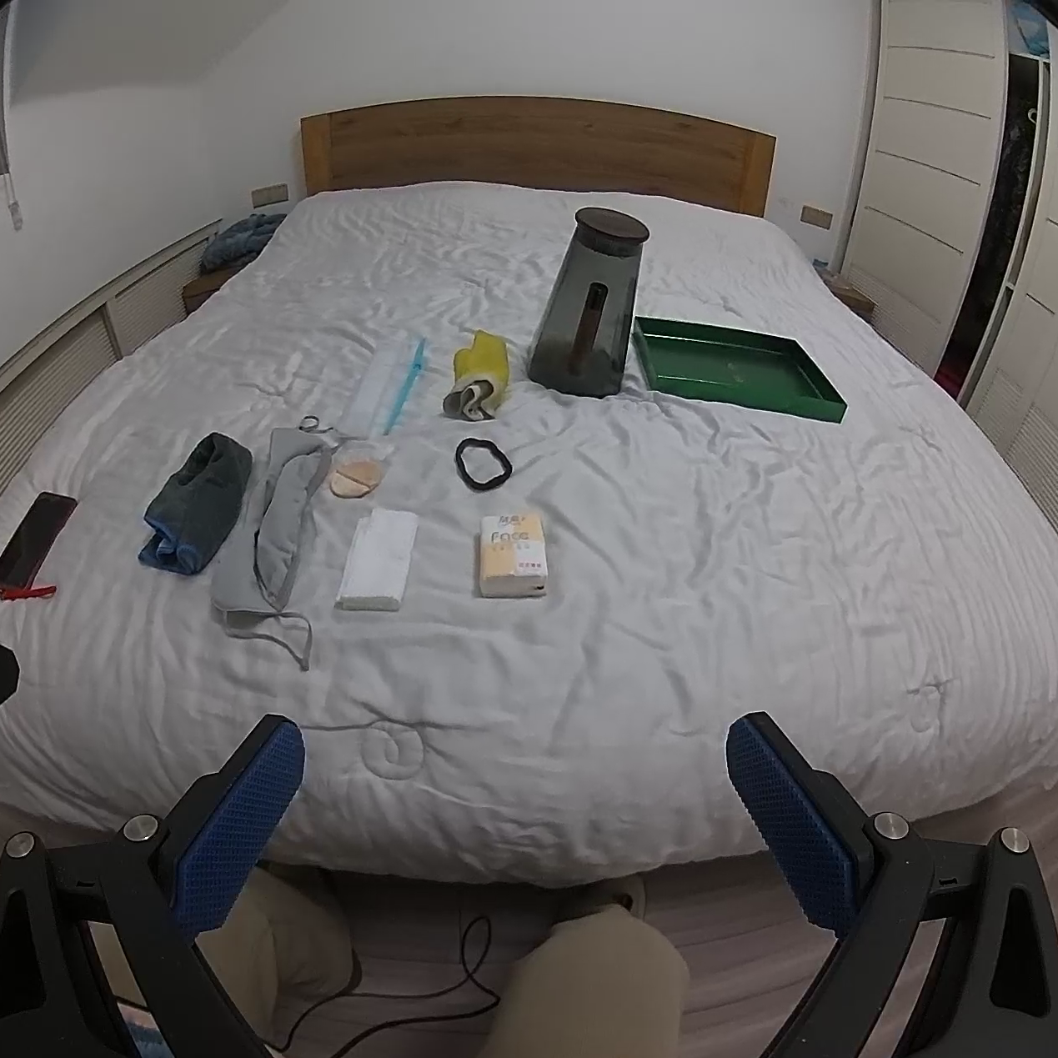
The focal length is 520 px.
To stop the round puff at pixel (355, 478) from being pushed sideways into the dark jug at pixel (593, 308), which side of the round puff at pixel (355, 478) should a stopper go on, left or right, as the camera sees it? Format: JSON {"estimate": "right"}
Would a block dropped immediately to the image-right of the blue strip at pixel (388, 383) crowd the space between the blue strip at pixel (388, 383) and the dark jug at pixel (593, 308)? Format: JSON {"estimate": "yes"}
